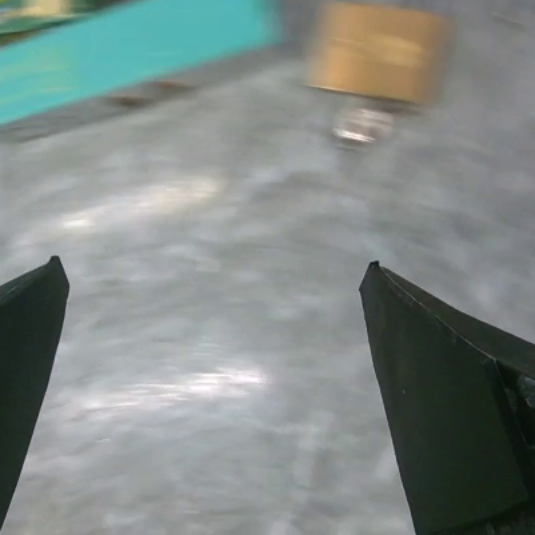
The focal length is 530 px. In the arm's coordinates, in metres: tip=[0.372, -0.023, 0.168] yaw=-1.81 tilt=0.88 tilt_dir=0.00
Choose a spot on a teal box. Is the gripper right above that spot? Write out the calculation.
Teal box: at (114, 48)
Going straight down, the gripper lands at: (297, 237)
Offset right in the picture ≈ -0.086 m
Offset up in the picture ≈ 0.098 m
Picture right, in the arm's axes = (cos(yaw), sin(yaw)) = (cos(-1.81), sin(-1.81)) = (-0.237, -0.972)
Picture up, in the arm's axes = (-sin(yaw), cos(yaw)) = (0.972, -0.237)
Move = offset right · picture right + offset up · picture up = -0.086 · (-0.237, -0.972) + 0.098 · (0.972, -0.237) = (0.116, 0.060) m
New position = tip + move = (0.372, -0.023) + (0.116, 0.060) = (0.488, 0.037) m
Length of the move = √(0.116² + 0.060²) = 0.131 m
Lined up (within 0.02 m)? 0.131 ≥ 0.02, so no
